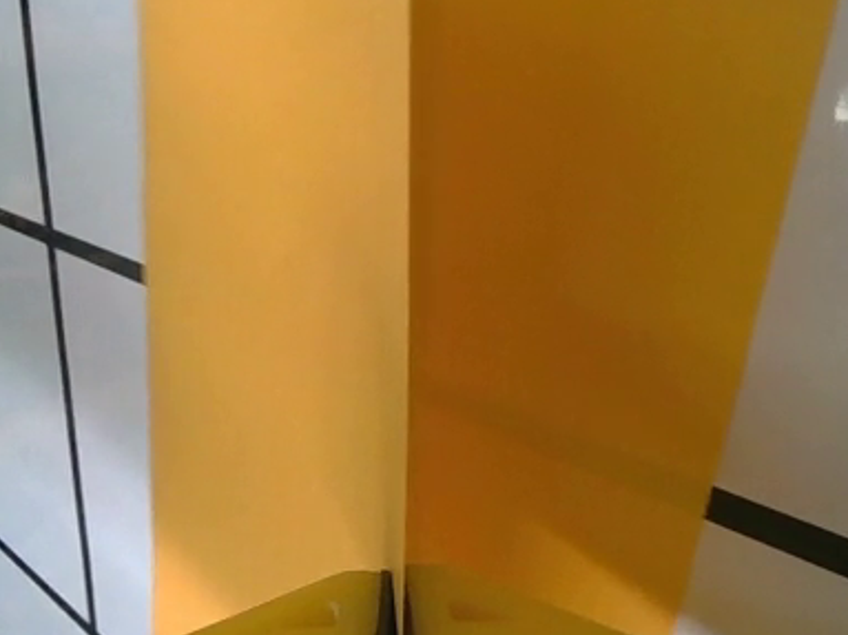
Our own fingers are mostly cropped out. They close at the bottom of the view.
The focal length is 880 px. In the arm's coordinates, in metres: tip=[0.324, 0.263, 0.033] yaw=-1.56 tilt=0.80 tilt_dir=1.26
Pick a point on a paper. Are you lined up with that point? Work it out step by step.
Paper: pixel (554, 262)
Spot straight below the gripper: (512, 541)
Gap right in the picture: about 0.006 m
Gap up in the picture: about 0.036 m
Picture right, in the arm's axes = (cos(yaw), sin(yaw)) = (cos(-1.56), sin(-1.56)) = (0.011, -1.000)
Picture up, in the arm's axes = (-sin(yaw), cos(yaw)) = (1.000, 0.011)
Move = gap right * picture right + gap up * picture up = 0.006 * (0.011, -1.000) + 0.036 * (1.000, 0.011) = (0.036, -0.006) m
Goal = tip + move = (0.324, 0.263) + (0.036, -0.006) = (0.360, 0.257) m
Distance to move = sqrt(0.036^2 + (-0.006)^2) = 0.036 m
Lined up (within 0.02 m)? 0.036 >= 0.02, so no
